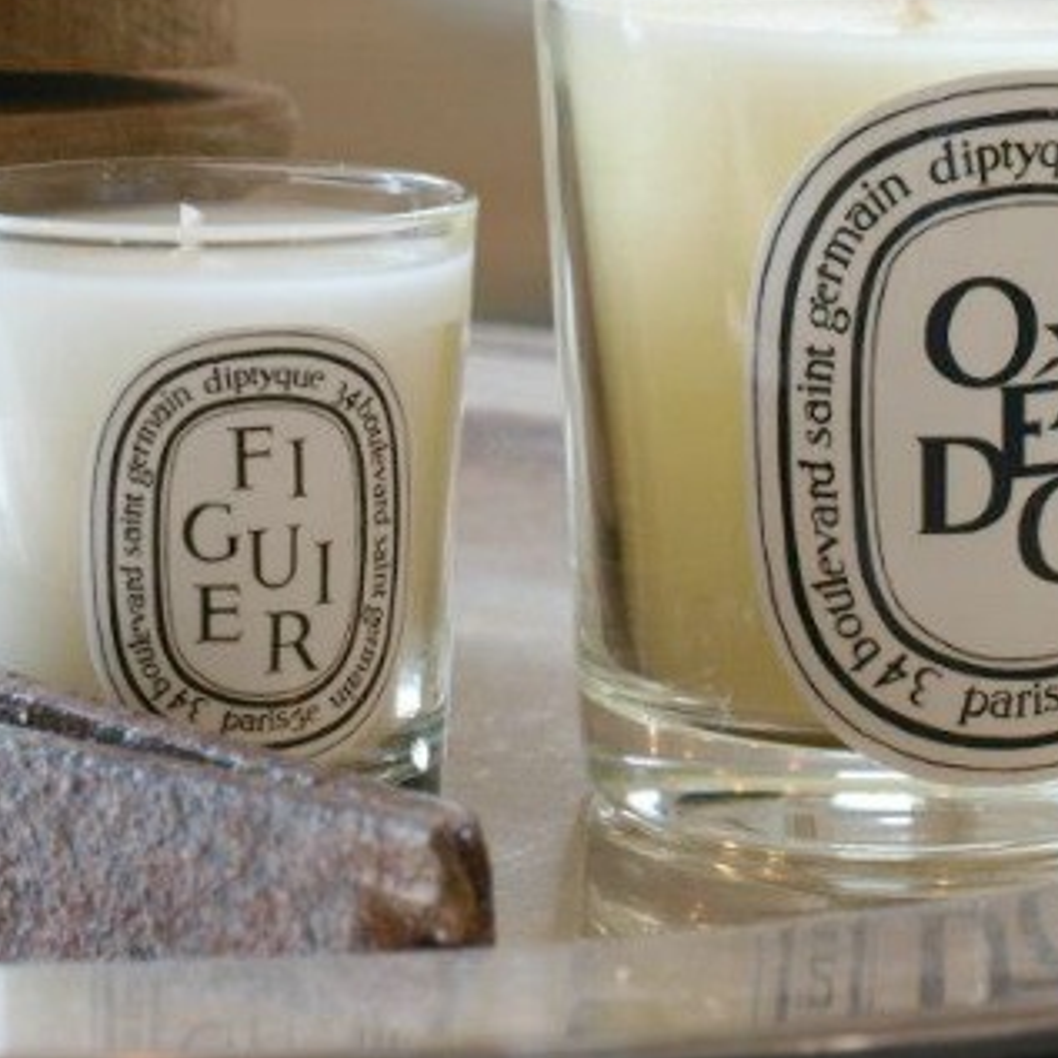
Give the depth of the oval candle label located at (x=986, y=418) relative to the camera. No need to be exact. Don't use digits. Fifty-two centimetres
